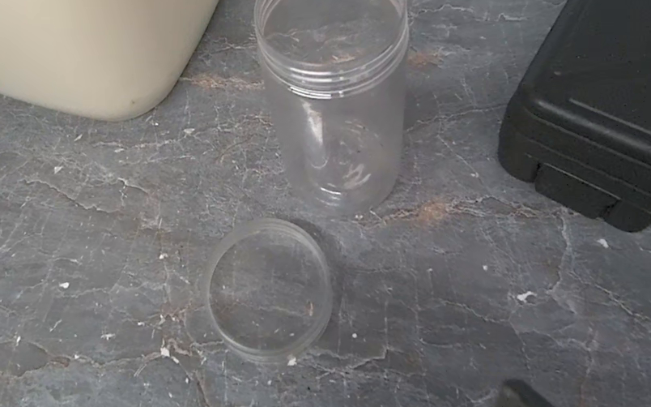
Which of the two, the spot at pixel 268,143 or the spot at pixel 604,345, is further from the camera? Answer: spot at pixel 268,143
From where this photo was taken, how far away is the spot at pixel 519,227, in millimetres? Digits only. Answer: 303
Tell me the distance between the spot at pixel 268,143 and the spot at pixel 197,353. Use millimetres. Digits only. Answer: 120
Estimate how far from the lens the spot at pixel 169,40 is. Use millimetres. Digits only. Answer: 316
